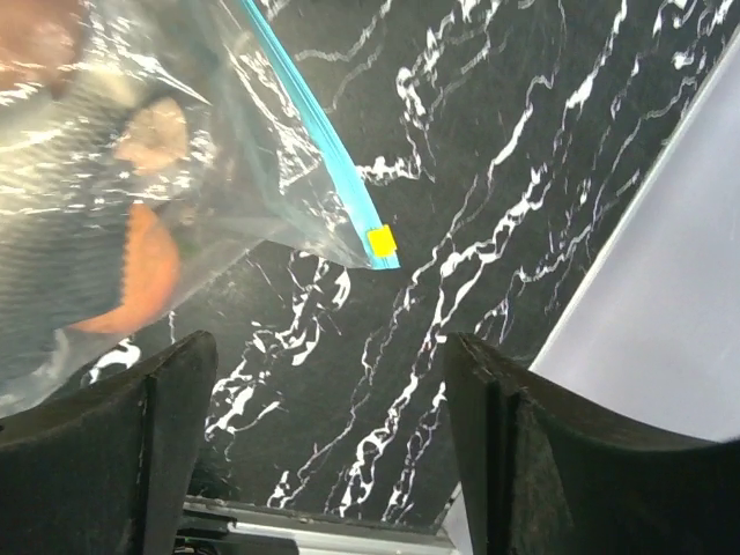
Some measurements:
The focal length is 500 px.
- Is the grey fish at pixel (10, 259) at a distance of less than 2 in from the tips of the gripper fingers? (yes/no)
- no
